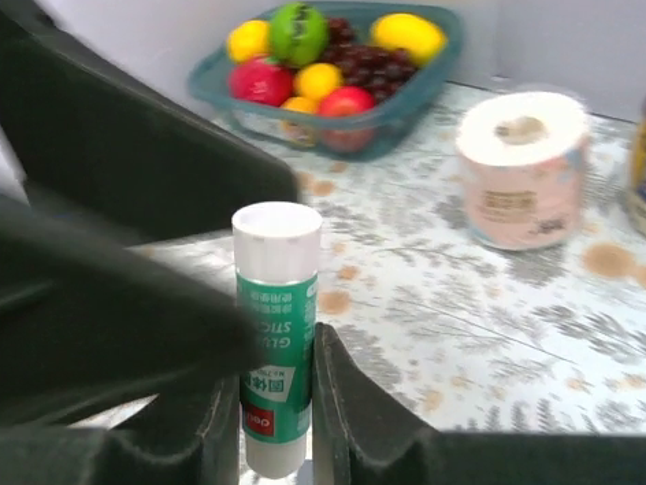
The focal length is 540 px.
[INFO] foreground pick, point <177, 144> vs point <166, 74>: point <177, 144>
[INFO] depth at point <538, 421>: 41.6 cm
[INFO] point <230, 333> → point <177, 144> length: 6.5 cm
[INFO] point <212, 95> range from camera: 73.7 cm
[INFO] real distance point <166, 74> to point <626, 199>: 64.0 cm
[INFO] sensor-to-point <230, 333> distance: 8.8 cm
